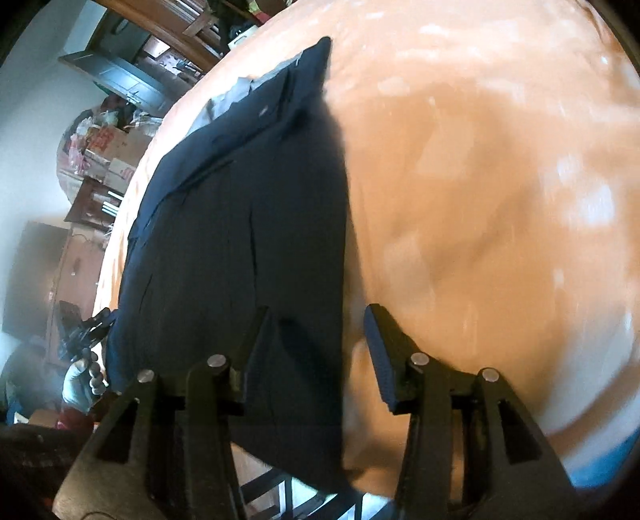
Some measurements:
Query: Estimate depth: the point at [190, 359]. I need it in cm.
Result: 15.8 centimeters
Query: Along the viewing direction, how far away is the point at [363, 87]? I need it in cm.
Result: 17.9 centimeters
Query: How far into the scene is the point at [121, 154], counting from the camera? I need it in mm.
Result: 1287 millimeters
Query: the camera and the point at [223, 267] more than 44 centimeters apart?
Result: nope
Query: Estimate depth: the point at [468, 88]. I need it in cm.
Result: 12.0 centimeters
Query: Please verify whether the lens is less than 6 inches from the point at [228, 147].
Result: nope
